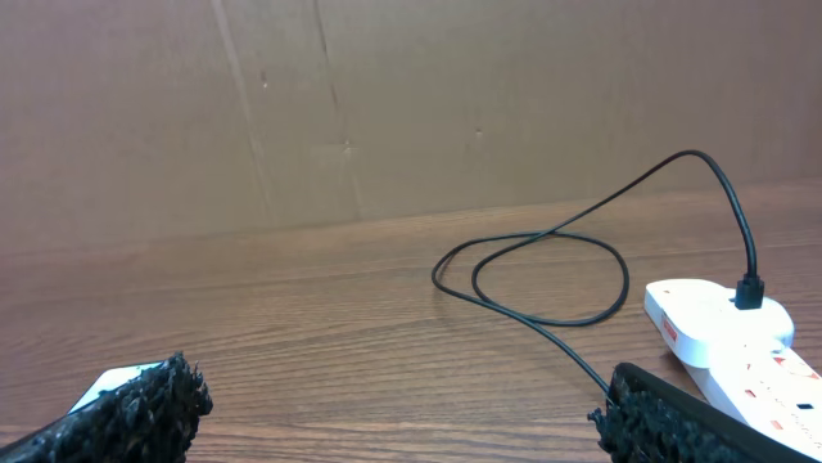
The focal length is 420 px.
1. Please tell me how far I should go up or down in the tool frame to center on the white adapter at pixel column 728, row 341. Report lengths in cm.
down 10.5 centimeters
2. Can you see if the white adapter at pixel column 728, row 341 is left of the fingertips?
no
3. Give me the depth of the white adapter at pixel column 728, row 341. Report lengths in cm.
~26.7 centimeters
